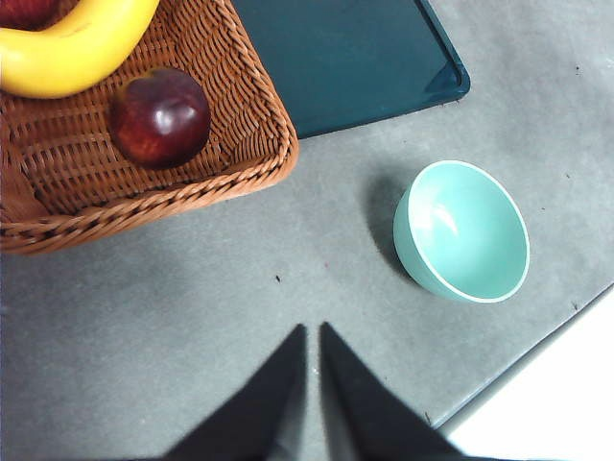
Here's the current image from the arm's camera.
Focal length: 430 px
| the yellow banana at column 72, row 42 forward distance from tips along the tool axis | 19cm |
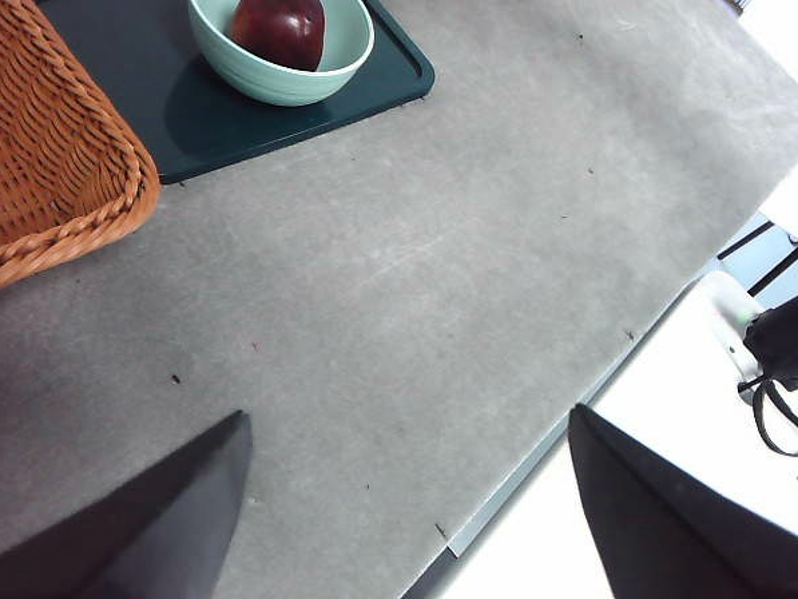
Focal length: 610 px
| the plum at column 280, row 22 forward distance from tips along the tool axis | 31cm |
